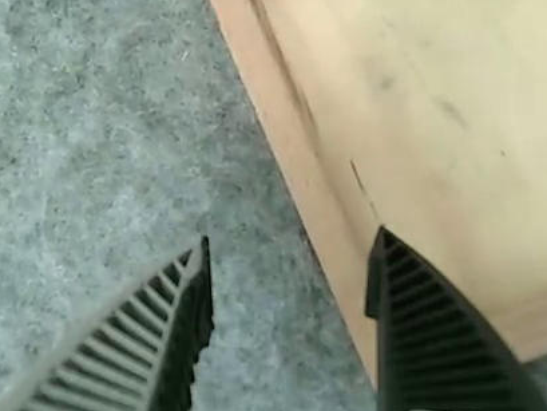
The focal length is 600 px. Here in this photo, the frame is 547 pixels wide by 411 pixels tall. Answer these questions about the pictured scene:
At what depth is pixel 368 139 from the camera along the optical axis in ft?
0.500

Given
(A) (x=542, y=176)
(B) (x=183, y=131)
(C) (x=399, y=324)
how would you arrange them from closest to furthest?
1. (C) (x=399, y=324)
2. (A) (x=542, y=176)
3. (B) (x=183, y=131)

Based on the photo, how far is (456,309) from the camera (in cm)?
10.3

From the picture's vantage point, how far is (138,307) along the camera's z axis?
0.345 ft

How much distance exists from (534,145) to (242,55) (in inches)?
2.97

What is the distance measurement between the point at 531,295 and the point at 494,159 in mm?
33

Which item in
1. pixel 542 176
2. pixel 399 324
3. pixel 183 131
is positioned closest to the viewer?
pixel 399 324

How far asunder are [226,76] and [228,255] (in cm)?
4.8

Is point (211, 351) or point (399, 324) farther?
point (211, 351)

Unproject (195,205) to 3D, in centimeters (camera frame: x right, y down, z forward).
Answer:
(-2.1, 0.0, 16.2)

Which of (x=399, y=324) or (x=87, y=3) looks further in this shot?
(x=87, y=3)

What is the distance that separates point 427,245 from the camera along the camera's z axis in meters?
0.148

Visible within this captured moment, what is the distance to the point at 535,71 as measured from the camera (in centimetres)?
14.6

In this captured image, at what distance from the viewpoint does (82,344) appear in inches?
3.79

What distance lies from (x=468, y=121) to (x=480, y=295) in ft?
0.138

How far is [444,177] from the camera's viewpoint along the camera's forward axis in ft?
0.486

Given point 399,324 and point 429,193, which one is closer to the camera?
point 399,324

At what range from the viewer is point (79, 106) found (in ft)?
0.562

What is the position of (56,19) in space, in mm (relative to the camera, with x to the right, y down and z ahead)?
(-64, -55, 176)

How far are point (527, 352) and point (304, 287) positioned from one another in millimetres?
53

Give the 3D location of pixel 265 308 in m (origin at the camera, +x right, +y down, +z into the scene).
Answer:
(-0.002, 0.026, 0.156)

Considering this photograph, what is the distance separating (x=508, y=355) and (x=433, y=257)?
0.057m

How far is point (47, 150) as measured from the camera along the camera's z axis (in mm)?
172
